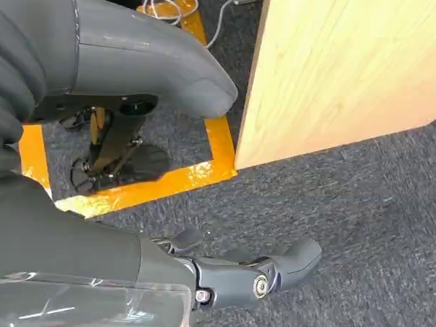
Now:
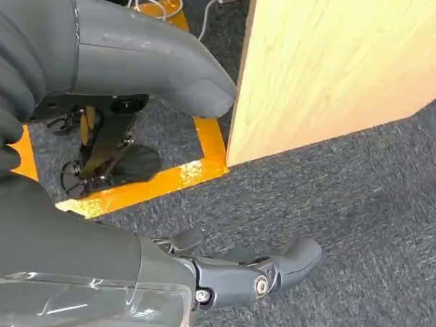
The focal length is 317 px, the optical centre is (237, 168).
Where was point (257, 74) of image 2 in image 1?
[268, 79]
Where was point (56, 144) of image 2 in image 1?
[67, 140]
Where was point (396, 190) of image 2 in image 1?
[408, 200]
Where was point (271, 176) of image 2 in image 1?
[279, 181]
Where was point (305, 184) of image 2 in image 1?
[314, 190]
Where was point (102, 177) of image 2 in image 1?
[110, 176]
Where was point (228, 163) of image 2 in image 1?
[236, 166]
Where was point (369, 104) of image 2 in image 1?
[383, 112]
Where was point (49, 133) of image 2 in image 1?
[61, 129]
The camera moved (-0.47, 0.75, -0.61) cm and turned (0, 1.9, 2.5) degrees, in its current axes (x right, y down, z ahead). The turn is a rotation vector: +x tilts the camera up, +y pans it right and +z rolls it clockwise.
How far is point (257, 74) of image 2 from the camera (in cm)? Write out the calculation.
In image 1: (268, 79)
Lens distortion: small
With the camera's turn undone = (268, 79) rotated by (0, -1.9, -2.5) degrees = (254, 78)
Parallax in y = 78 - 74 = 4 px, too small to triangulate
Estimated depth ~ 43.0 cm
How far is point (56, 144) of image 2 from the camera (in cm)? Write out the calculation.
In image 1: (67, 140)
Lens distortion: small
With the camera's turn undone = (67, 140) rotated by (0, -1.9, -2.5) degrees = (52, 147)
Parallax in x = 52 - 56 = -4 px, too small to triangulate
Estimated depth ~ 76.4 cm
